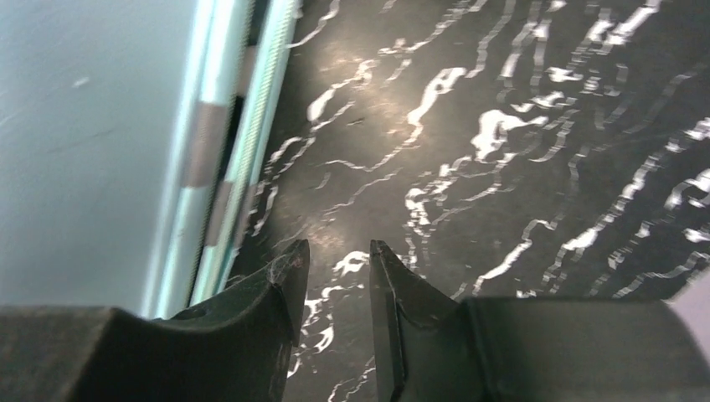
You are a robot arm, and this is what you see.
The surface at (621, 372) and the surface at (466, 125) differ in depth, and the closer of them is the surface at (621, 372).
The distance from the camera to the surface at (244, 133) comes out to 0.25 meters.
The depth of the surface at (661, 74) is 0.27 meters.
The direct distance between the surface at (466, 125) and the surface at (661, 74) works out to 0.15 meters.
